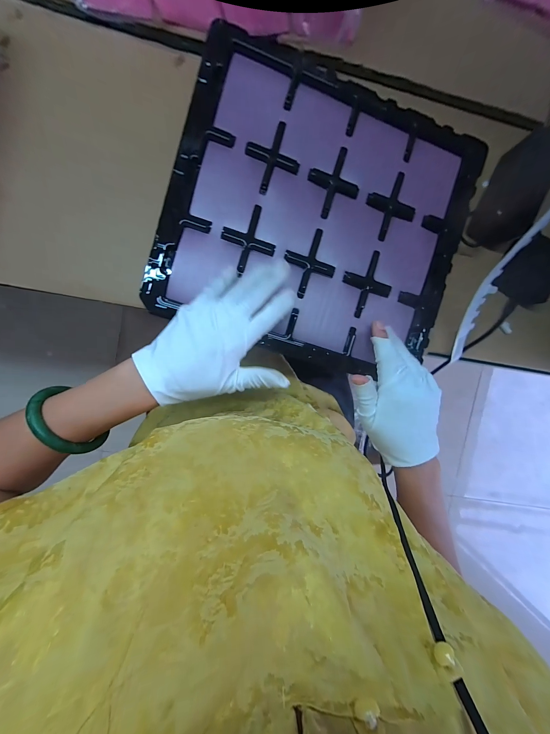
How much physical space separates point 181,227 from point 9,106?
0.822 feet

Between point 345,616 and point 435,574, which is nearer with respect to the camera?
point 345,616

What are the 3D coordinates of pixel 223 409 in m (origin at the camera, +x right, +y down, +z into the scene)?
(-0.079, 0.065, 0.406)

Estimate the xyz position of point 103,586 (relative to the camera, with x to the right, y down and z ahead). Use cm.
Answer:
(-9.3, 11.9, 14.4)

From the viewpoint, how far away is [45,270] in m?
0.336

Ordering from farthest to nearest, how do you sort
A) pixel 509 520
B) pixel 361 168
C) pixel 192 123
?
pixel 509 520, pixel 361 168, pixel 192 123

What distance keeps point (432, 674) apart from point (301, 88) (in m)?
0.541

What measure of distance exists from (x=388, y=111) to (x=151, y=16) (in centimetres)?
30.7

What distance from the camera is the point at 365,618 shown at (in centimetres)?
16.0

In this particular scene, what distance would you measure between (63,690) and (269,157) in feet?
1.505

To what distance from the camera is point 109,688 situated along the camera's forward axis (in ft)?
0.390

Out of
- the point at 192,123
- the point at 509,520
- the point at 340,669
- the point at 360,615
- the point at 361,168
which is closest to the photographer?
the point at 340,669

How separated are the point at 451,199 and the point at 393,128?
0.120m

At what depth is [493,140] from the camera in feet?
1.184

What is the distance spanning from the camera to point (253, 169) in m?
0.325

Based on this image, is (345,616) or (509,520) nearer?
(345,616)

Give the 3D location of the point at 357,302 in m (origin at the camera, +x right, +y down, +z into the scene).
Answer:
(0.110, -0.087, 0.354)

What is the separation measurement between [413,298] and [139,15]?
0.479 meters

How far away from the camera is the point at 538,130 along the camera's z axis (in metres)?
0.377

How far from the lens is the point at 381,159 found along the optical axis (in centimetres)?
34.2

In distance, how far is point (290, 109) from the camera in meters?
0.324

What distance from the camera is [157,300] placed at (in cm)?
31.5
